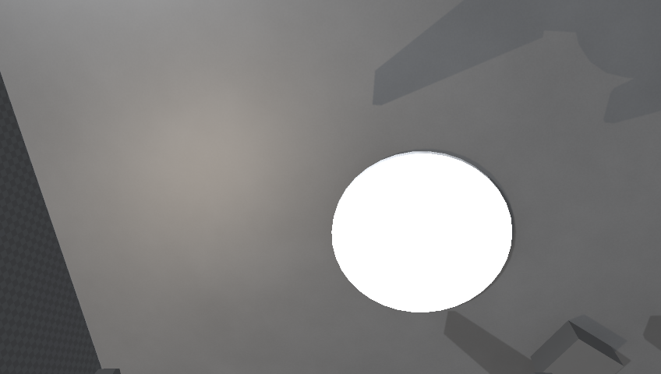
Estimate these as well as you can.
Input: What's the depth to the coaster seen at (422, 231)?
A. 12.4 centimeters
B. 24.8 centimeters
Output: B.
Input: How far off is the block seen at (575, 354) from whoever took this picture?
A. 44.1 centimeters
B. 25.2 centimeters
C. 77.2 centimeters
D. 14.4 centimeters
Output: B.
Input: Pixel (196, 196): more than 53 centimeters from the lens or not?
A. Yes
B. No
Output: B.
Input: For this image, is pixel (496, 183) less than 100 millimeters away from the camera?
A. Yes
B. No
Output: B.
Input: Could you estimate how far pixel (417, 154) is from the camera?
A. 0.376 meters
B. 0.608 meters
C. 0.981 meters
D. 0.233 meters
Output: D.
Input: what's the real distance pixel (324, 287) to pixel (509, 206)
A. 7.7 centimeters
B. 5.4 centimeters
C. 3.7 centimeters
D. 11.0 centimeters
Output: D.
